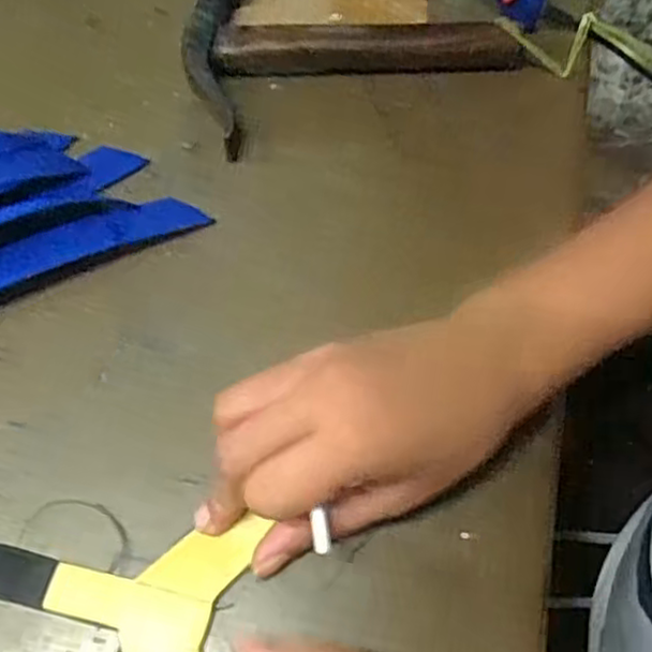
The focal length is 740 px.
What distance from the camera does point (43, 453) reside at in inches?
12.30

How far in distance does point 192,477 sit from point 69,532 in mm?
51

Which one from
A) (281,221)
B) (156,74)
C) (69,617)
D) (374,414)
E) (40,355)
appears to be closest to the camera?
(374,414)

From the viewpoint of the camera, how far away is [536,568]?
29.4 centimetres

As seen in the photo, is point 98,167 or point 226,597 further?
point 98,167

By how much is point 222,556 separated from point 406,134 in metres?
0.232

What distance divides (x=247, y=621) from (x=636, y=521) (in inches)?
8.15

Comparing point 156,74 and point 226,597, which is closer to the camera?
point 226,597

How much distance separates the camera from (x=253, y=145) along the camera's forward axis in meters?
0.384

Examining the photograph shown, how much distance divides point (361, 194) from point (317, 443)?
0.554ft

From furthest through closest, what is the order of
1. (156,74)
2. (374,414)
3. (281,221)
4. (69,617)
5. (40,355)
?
(156,74)
(281,221)
(40,355)
(69,617)
(374,414)

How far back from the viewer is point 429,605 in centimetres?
28.9

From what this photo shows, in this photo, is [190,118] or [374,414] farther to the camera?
[190,118]

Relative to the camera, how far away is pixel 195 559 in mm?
292

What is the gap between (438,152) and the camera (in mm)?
391

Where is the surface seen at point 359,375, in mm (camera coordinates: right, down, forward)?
(12, 17, 260)

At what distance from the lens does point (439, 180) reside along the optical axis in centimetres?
38.6

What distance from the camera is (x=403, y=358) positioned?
26.7 cm

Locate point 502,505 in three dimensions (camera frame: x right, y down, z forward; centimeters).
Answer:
(7.1, 7.2, 29.9)

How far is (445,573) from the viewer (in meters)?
0.294

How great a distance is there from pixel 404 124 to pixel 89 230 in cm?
17.4

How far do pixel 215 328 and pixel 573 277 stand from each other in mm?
159

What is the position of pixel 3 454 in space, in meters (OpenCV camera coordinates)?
(-0.134, 0.053, 0.312)
